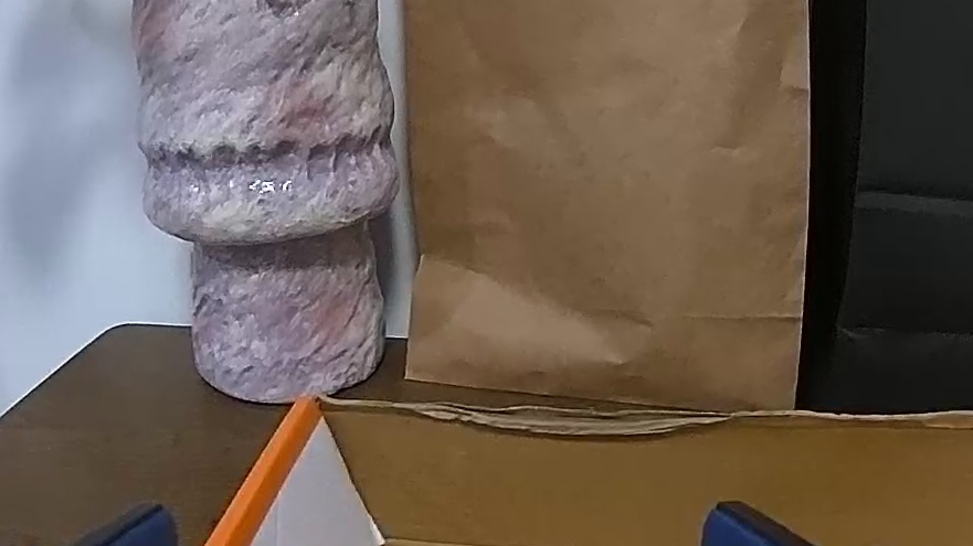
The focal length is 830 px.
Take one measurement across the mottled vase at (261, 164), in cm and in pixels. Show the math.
Actual span ≈ 12.3 cm
Opposite edges: (147, 173), (395, 155)
Apparent span = sqrt((395 - 147)^2 + (173 - 155)^2) = 249 px
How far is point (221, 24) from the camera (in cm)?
33.7
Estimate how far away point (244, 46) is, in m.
0.34
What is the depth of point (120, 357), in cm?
48.3
